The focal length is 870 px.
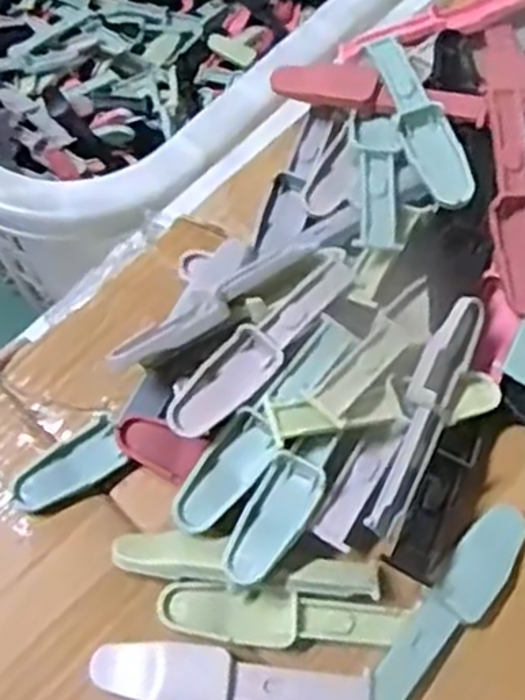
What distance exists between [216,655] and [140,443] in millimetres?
87

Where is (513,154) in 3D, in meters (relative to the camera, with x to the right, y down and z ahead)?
(0.113, -0.089, 0.393)

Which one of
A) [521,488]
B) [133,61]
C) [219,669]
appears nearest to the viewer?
[219,669]

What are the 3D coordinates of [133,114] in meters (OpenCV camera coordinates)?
(-0.116, -0.212, 0.765)

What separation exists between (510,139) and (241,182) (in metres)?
0.130

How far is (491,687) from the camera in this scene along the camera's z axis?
1.167 ft

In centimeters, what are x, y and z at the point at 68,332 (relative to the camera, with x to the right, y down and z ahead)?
(-8.9, -0.8, 39.5)

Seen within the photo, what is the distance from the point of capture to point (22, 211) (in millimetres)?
440

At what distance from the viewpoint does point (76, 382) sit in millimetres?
390

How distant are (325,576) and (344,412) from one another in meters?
0.065

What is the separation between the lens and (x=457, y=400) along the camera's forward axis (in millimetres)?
373

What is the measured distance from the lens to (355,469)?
36.3 centimetres

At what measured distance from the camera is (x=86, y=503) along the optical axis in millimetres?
365

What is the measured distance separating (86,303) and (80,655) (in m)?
0.153

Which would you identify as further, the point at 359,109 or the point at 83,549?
the point at 359,109

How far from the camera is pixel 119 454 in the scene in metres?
0.371

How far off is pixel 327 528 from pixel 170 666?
0.079 metres

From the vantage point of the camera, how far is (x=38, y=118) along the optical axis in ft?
2.582

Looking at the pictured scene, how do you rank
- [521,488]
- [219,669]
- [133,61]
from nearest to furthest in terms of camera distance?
[219,669], [521,488], [133,61]

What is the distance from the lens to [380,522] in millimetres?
344

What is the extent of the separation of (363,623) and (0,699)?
0.144 m

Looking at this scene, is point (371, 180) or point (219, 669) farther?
point (371, 180)
